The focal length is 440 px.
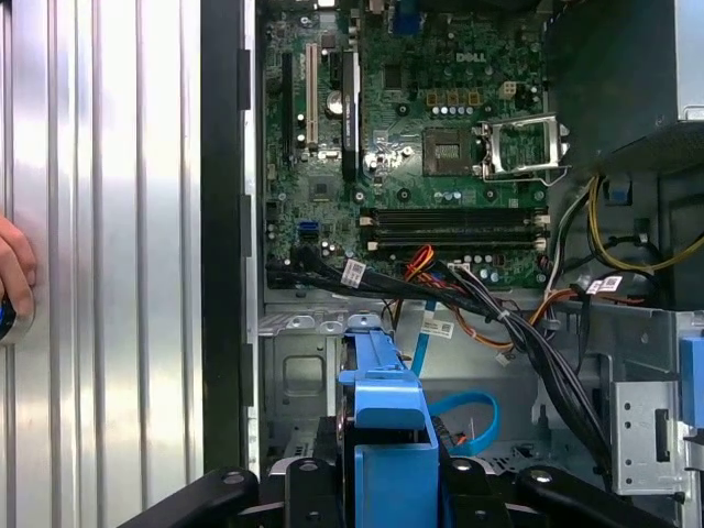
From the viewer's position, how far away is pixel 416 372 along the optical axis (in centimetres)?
33.6

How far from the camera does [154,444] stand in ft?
1.281

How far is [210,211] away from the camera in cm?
21.7

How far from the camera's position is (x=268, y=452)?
0.378 metres

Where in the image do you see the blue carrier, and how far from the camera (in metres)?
[386, 400], 0.114 metres

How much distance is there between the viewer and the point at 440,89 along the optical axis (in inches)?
14.98

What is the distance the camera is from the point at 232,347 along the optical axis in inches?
8.51

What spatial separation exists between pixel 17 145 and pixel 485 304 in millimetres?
429

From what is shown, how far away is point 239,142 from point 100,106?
10.05 inches

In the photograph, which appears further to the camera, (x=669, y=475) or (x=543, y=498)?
(x=669, y=475)

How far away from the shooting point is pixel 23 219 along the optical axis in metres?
0.390

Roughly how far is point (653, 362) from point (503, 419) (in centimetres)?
16.7

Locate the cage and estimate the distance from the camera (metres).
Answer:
(292,373), 0.387 metres

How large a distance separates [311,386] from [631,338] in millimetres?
248

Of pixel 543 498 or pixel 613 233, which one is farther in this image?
pixel 613 233

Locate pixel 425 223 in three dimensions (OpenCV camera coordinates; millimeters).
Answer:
(64, -38, 369)

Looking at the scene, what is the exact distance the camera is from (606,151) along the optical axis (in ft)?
1.001

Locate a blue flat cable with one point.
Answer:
(492, 420)

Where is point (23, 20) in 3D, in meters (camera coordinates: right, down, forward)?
(-0.296, -0.226, 0.393)

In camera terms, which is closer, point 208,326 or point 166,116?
point 208,326
